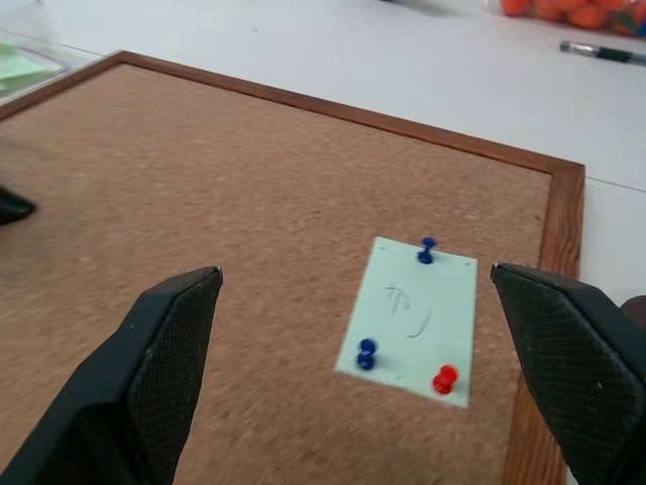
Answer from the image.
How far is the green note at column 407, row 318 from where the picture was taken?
Approximately 17.4 centimetres
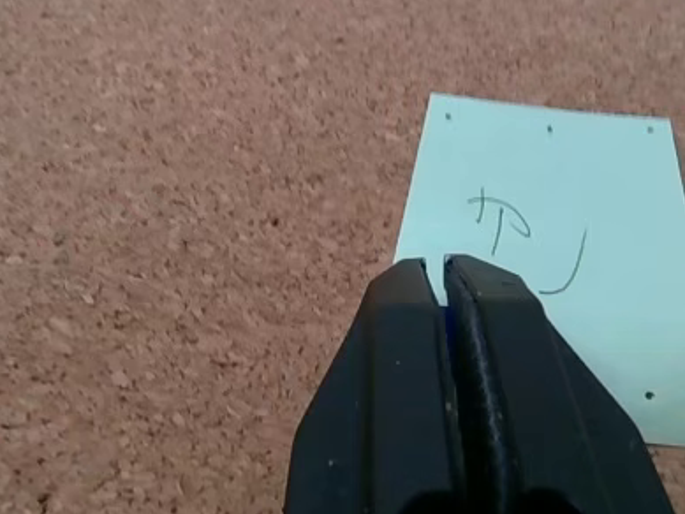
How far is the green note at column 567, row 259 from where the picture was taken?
Approximately 12.2 centimetres
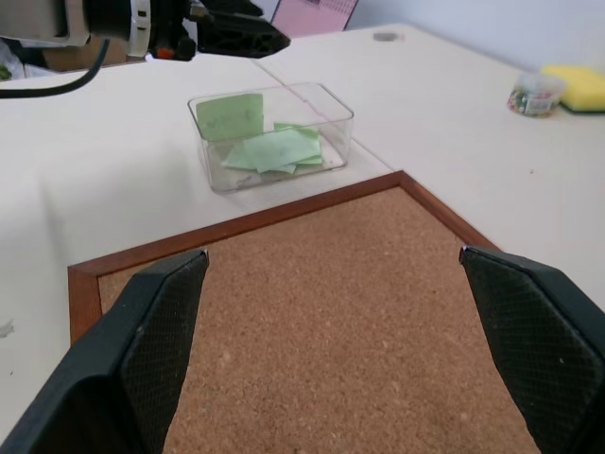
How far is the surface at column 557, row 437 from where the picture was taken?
Approximately 6.4 centimetres
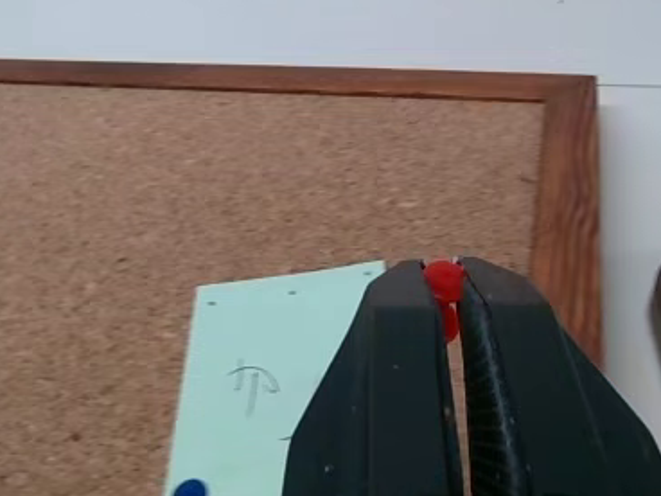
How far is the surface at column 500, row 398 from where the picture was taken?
Approximately 6.8 centimetres
